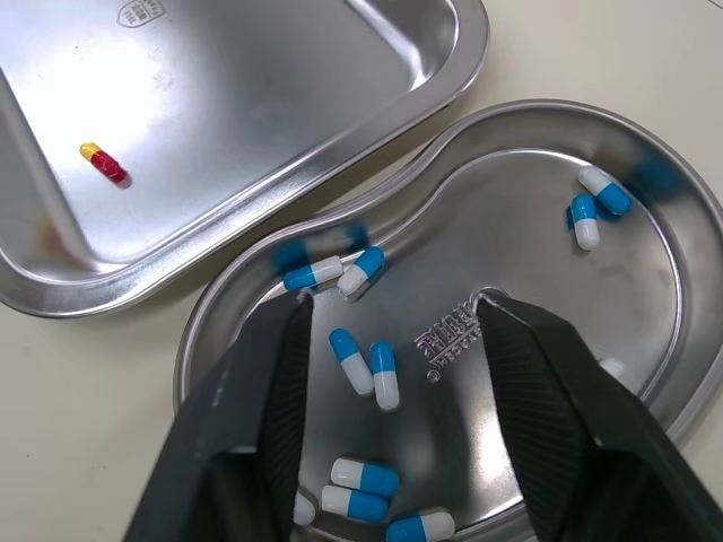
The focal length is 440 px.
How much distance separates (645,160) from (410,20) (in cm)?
11.3

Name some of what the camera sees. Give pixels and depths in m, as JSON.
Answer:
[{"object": "capsule", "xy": [103, 162], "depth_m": 0.180}]

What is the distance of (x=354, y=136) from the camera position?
15.3cm

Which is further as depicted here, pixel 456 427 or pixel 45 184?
pixel 45 184

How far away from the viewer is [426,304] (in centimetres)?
15.3

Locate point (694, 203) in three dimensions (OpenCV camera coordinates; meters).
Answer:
(0.109, -0.022, 0.143)

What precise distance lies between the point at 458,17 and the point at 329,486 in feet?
0.573

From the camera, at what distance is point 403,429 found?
13.9 cm

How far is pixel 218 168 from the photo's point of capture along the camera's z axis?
18.4 centimetres

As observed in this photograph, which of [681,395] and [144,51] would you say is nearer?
[681,395]

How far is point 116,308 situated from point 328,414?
75 millimetres

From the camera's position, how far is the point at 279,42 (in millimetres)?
207

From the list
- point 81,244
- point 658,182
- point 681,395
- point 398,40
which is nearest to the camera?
point 681,395

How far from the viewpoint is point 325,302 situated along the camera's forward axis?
0.156 meters

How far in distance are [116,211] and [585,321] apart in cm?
18.4

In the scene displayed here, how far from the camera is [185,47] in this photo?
0.210 metres

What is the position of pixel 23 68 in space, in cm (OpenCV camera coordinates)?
(-16.5, -9.9, 21.3)

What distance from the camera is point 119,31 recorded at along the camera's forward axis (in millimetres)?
217
